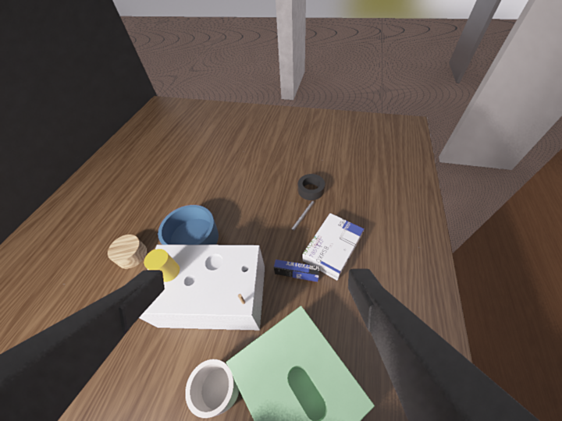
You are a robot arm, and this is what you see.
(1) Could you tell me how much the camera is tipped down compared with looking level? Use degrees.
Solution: 52
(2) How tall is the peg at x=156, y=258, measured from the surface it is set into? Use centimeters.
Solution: 4
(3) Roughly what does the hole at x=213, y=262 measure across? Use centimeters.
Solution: 2
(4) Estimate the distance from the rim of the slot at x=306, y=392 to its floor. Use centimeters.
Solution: 2
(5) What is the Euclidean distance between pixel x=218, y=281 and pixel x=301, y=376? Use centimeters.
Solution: 14
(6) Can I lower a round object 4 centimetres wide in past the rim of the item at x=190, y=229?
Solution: Yep.
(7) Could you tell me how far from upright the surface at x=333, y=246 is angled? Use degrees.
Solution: 90
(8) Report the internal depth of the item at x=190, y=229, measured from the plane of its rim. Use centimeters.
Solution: 3
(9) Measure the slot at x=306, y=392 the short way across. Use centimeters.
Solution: 2
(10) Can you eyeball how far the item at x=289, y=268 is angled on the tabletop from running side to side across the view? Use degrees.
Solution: 12
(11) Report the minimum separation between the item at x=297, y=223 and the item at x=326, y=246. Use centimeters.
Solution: 4
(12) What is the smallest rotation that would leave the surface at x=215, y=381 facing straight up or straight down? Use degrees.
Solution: 0
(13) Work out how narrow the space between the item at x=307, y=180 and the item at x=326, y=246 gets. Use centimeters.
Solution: 5
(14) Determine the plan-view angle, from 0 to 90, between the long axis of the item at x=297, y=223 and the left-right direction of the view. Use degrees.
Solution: 56
